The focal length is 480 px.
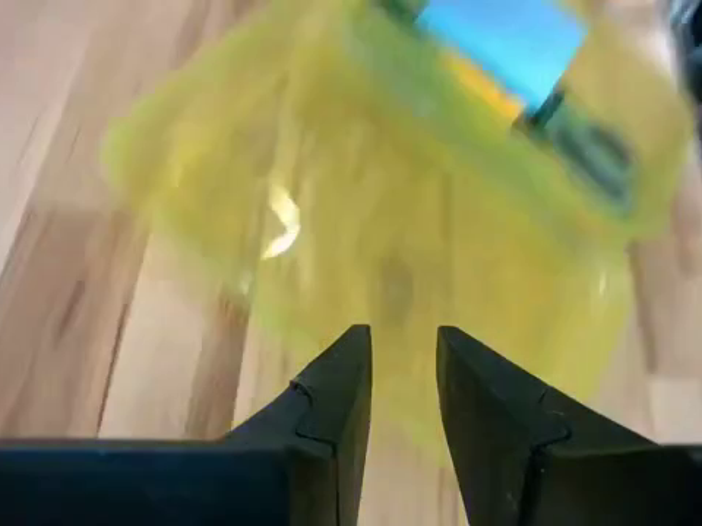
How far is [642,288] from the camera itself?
0.276 meters

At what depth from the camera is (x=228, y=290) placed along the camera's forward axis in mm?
195

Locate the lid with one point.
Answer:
[335,190]

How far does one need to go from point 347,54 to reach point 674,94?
0.912 feet

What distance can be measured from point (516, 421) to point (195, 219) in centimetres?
16.7

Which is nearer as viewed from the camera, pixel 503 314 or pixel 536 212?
pixel 503 314

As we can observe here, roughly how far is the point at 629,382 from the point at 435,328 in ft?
0.391

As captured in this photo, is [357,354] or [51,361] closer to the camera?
[357,354]

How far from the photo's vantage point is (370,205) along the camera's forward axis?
0.760 ft

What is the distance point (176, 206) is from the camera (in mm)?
200

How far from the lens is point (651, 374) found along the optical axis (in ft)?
0.835

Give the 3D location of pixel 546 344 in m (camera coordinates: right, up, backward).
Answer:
(0.100, -0.041, -0.237)

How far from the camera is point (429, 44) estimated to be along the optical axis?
0.931ft

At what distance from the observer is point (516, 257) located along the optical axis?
0.250 m

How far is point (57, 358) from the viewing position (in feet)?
0.548

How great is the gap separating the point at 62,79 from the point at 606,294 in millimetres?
290

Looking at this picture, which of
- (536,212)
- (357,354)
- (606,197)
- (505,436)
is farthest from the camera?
(606,197)

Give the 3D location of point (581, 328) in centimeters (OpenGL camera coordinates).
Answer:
(12.4, -3.5, -24.9)
